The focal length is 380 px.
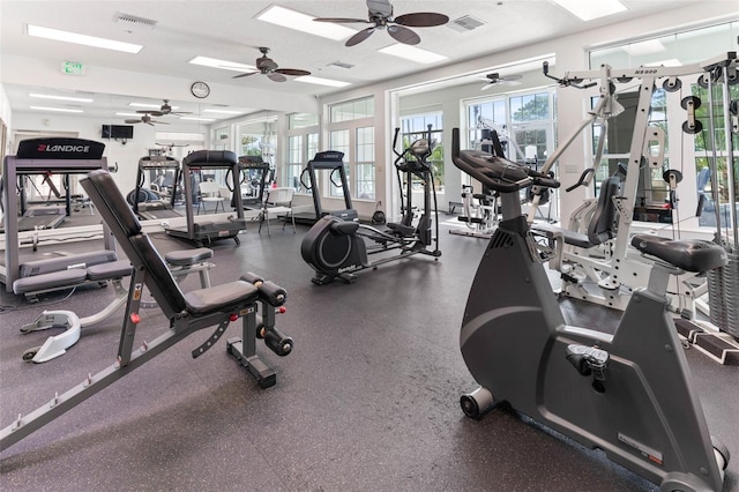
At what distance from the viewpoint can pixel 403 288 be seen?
12.8ft

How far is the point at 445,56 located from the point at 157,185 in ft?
21.0

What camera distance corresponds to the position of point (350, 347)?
255 centimetres

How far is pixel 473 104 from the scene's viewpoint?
33.0ft

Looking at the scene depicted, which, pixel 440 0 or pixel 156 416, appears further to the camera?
pixel 440 0

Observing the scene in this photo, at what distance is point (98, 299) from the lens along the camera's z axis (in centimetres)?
356

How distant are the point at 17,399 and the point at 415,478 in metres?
2.08

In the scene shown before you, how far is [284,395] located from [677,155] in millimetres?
5615

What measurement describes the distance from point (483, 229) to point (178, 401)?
6074mm

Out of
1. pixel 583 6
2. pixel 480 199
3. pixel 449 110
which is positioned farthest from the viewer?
pixel 449 110

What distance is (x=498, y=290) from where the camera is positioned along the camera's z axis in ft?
5.39

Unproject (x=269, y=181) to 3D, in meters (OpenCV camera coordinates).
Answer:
(-2.44, -1.56, 9.18)

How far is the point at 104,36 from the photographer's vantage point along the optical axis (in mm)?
5363

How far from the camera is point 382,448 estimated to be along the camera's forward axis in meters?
1.59

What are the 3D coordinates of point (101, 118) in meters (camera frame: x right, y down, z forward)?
(-5.12, -2.43, 7.18)

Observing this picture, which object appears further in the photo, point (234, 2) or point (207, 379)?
point (234, 2)

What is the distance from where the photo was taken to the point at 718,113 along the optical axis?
4387mm

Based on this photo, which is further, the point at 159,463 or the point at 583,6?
the point at 583,6

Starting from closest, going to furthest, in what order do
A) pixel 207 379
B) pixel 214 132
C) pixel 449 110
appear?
1. pixel 207 379
2. pixel 214 132
3. pixel 449 110

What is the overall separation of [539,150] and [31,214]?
35.1ft

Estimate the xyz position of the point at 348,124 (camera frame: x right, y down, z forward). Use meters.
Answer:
(-0.55, -3.11, 9.61)

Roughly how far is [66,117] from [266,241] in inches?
171

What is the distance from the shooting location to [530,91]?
8.95 meters
